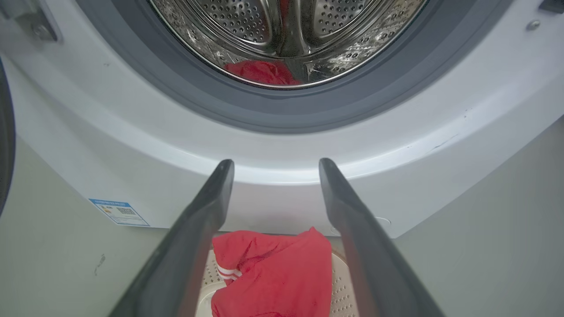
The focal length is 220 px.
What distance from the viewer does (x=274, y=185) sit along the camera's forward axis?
0.31 metres

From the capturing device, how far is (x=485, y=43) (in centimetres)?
17.9

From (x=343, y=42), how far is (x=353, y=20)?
0.05 meters

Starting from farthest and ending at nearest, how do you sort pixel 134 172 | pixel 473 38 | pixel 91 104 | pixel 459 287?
pixel 459 287 → pixel 134 172 → pixel 91 104 → pixel 473 38

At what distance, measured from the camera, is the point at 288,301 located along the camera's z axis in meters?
0.34

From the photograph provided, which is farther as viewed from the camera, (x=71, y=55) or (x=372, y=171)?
(x=372, y=171)

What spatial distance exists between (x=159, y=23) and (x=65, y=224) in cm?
48.5

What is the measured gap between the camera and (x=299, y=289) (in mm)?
340

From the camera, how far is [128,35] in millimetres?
180

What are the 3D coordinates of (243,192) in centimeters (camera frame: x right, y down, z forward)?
(-5.8, 5.8, 32.4)

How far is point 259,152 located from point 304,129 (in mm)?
69

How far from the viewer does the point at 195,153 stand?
0.29 m

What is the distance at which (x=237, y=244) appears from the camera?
1.045ft

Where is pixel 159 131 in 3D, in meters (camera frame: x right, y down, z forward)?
(-0.147, -0.027, 0.261)

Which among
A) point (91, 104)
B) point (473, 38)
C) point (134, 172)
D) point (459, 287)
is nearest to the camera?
point (473, 38)

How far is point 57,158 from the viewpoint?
27.1 cm

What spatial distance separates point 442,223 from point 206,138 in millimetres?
596

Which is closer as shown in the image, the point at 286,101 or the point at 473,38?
the point at 473,38

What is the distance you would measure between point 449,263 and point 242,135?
544 millimetres

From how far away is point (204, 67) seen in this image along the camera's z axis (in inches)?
10.72

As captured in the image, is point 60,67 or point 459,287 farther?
point 459,287

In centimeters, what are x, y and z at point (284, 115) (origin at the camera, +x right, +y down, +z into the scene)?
(0.3, -4.3, 24.5)

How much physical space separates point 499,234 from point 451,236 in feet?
0.46
